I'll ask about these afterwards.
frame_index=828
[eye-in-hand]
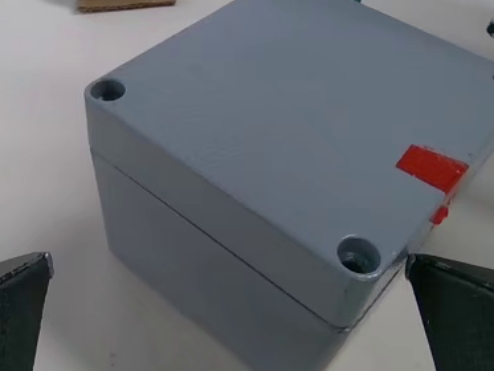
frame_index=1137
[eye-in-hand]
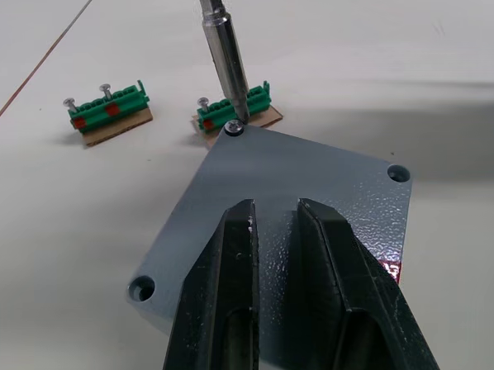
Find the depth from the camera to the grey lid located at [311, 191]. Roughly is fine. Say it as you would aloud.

eleven centimetres

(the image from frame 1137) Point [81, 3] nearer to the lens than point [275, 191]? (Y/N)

N

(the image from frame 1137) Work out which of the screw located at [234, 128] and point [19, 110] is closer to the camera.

the screw located at [234, 128]

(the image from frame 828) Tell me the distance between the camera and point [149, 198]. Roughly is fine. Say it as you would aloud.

twelve centimetres

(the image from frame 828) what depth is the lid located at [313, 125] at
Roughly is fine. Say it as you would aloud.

twelve centimetres

